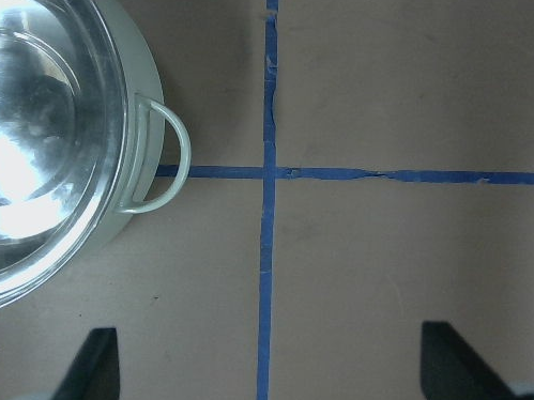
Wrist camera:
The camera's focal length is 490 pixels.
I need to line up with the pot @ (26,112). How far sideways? 16.0 cm left, approximately.
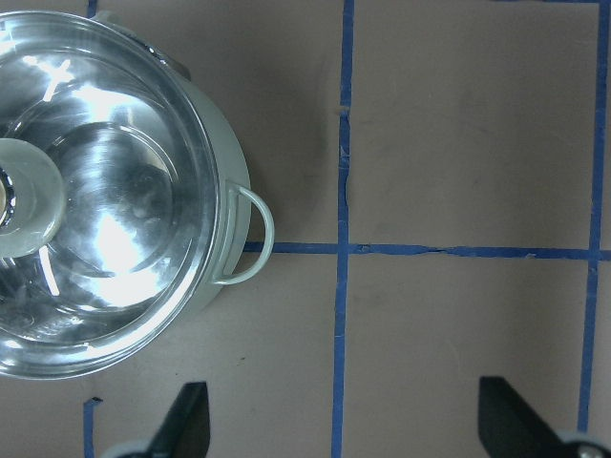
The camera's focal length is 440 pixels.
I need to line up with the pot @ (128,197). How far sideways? 16.1 cm left, approximately.
